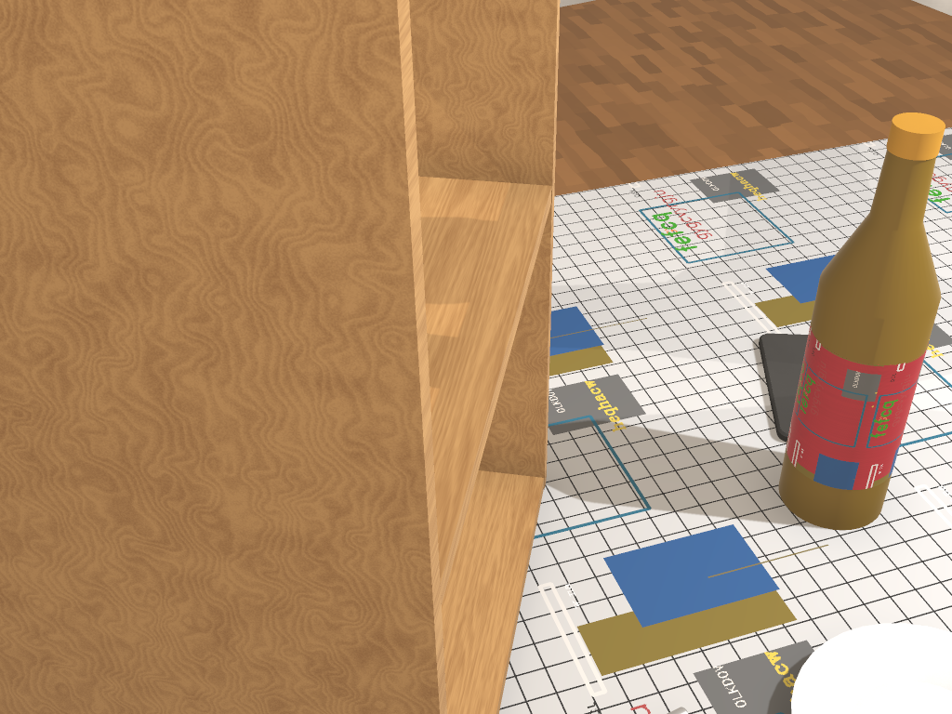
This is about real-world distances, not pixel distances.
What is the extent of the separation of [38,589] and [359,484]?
0.164 meters

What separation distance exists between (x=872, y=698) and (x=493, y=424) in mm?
312

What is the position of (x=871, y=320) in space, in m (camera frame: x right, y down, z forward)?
(0.249, -0.023, 0.695)

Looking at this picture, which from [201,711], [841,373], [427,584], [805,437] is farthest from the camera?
[805,437]

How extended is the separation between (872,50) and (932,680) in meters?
3.538

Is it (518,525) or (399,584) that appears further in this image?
(518,525)

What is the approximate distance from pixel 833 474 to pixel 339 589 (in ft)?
1.533

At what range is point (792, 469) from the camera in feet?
2.632

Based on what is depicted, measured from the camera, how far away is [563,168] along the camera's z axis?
3.136 meters

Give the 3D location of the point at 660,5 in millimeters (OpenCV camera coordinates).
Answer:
(706, -1346, 4218)

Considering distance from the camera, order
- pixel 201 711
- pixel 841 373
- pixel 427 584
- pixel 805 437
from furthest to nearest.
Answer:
pixel 805 437
pixel 841 373
pixel 201 711
pixel 427 584

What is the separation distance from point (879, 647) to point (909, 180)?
0.962 feet

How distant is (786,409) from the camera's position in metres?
0.900

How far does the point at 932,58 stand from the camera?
3.748m

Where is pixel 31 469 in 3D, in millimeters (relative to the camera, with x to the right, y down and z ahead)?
(-165, 42, 409)

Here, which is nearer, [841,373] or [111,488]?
[111,488]

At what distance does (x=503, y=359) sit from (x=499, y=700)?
0.818 feet

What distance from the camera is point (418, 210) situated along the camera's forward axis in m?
0.324

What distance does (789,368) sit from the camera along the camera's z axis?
944 millimetres

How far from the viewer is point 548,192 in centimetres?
68.0

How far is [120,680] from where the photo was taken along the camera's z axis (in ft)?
1.576

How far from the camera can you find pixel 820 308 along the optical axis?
72.5cm
